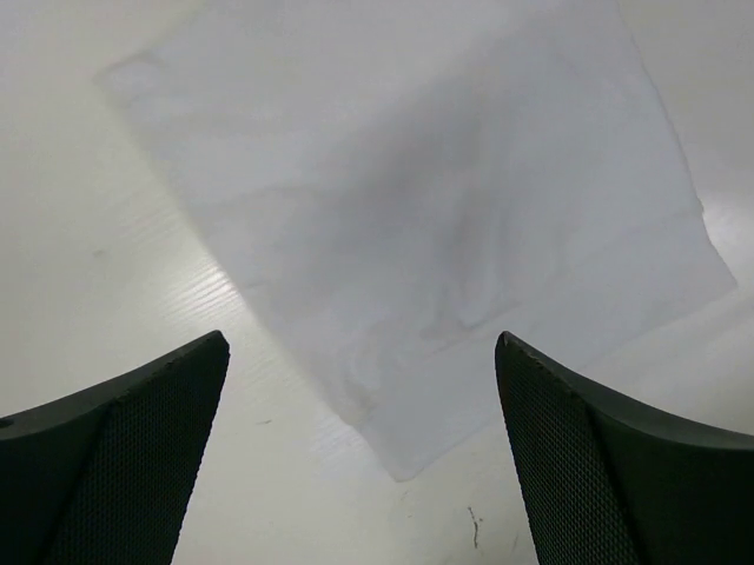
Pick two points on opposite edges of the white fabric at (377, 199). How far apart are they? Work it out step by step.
Physical span ≈ 31.0 cm
Edge pixels: (236, 283), (634, 49)
Apparent span = sqrt((634 - 236)^2 + (283 - 49)^2) = 462 px
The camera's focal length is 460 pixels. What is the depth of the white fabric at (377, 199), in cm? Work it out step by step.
Distance from the camera = focal length * physical span / apparent span = 460 * 31.0 / 462 = 30.9 cm
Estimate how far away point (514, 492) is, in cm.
37.6
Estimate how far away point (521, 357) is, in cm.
12.0
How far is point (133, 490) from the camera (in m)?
0.092
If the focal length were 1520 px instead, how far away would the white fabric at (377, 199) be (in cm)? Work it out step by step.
Distance from the camera = focal length * physical span / apparent span = 1520 * 31.0 / 462 = 102.0 cm
